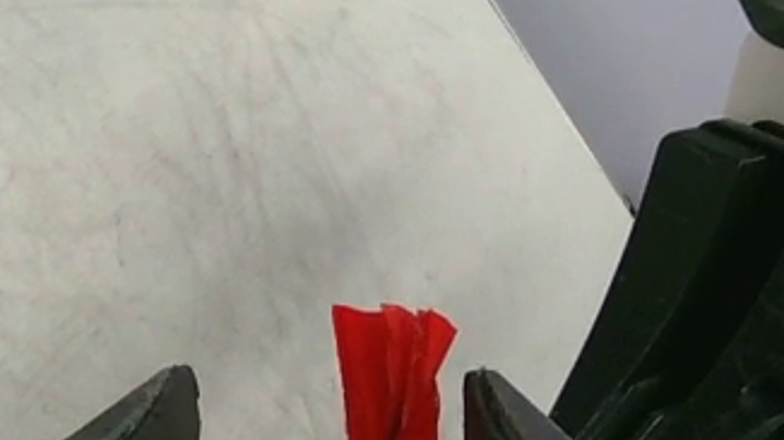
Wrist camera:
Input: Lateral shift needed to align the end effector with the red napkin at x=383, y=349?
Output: right 0.3 inches
